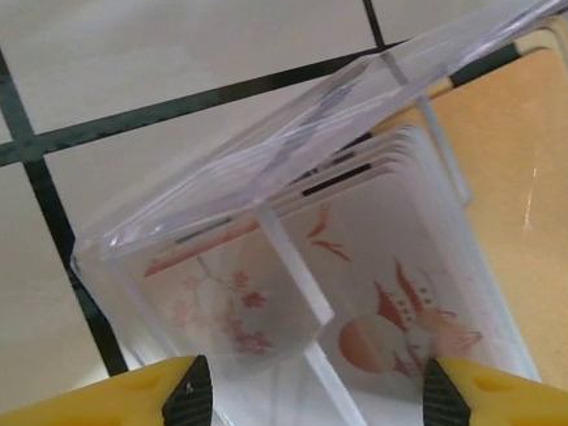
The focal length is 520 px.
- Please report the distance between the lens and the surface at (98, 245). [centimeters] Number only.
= 11
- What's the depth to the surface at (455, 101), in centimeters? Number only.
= 8
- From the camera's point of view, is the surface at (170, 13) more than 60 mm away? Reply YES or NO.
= YES
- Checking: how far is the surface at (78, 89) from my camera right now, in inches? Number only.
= 4
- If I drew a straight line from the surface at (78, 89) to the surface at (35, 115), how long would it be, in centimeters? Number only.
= 1
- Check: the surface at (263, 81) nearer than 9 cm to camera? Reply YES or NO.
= NO
